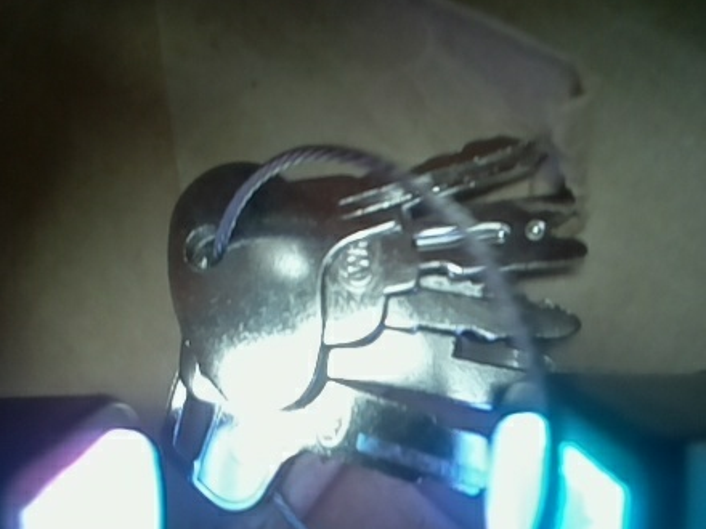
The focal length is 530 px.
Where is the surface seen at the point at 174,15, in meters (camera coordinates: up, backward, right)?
(0.042, -0.084, -0.030)

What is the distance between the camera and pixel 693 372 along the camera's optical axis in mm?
69

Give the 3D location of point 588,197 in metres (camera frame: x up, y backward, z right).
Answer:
(0.009, -0.072, 0.031)

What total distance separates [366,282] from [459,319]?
14 millimetres

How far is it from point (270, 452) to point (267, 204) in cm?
3.7

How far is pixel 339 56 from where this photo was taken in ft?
0.26

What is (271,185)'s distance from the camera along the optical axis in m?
0.08

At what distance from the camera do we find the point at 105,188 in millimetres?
84

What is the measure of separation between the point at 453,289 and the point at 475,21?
0.125ft

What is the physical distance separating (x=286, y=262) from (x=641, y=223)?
4.8cm

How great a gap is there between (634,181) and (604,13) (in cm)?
2.4

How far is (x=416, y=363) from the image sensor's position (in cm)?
7.6

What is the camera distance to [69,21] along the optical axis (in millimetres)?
87

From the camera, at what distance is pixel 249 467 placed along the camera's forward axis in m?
0.08

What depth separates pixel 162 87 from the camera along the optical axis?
8.3 centimetres

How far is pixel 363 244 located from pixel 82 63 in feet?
0.20

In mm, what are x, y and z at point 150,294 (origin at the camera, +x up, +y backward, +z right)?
(-5, -81, -32)

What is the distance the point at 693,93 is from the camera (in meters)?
0.07
